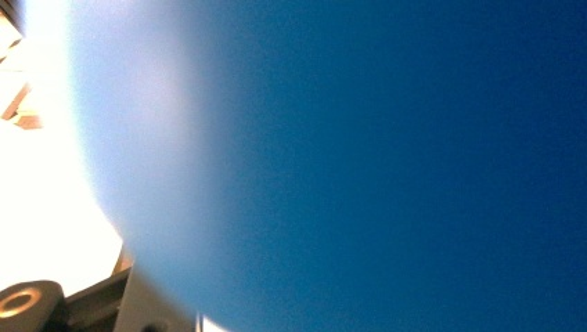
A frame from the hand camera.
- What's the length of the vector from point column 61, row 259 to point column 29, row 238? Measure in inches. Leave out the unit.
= 1.3
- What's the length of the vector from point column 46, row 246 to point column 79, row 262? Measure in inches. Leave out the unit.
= 1.3
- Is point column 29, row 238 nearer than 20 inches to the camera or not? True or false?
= true
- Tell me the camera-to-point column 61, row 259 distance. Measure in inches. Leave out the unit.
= 11.2
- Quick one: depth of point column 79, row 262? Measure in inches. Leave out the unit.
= 11.6
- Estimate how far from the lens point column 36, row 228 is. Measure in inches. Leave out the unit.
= 11.4
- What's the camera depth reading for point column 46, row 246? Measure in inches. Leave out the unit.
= 11.2
